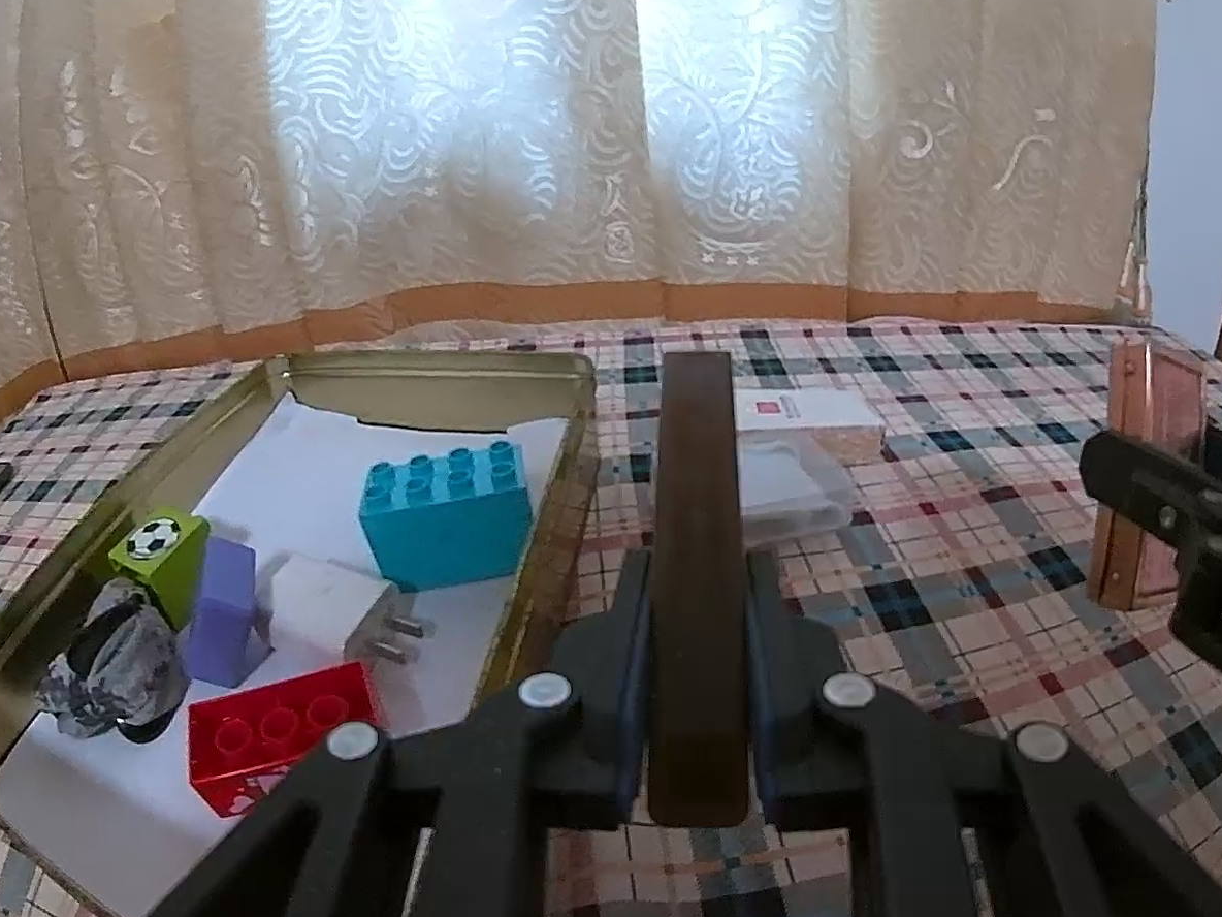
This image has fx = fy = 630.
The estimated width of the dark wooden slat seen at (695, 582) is 0.6 in.
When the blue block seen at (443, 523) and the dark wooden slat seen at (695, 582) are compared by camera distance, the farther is the blue block.
